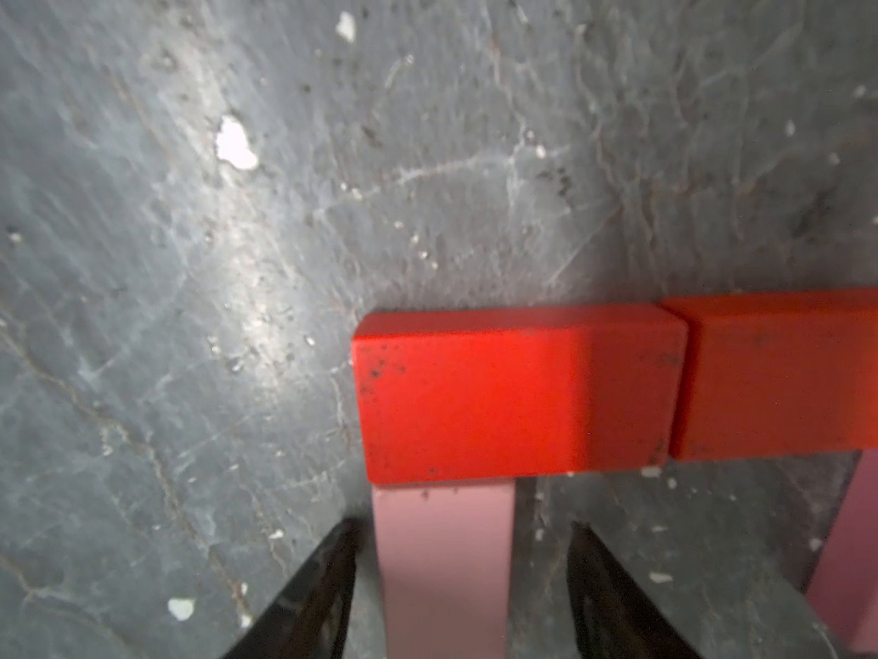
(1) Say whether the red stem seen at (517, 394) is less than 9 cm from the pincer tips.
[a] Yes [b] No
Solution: a
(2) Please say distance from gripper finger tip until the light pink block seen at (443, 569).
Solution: 14 mm
